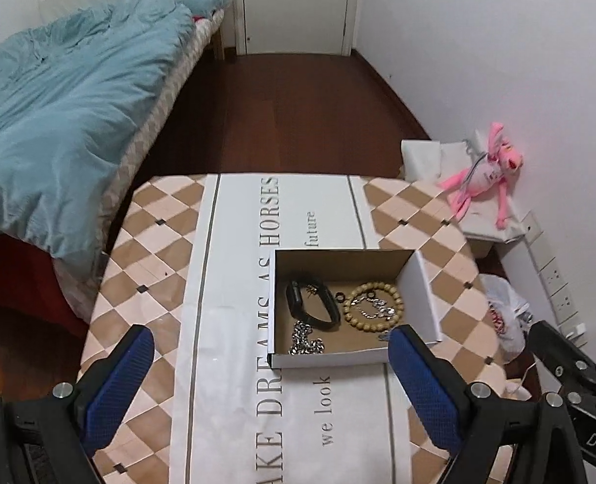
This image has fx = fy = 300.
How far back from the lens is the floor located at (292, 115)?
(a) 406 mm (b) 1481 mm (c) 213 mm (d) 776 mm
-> b
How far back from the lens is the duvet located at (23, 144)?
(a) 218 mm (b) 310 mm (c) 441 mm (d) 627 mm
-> b
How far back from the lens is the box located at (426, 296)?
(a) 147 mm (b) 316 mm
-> b
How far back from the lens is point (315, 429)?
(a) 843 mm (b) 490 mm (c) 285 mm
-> c
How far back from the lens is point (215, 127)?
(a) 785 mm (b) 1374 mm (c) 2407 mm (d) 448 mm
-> b
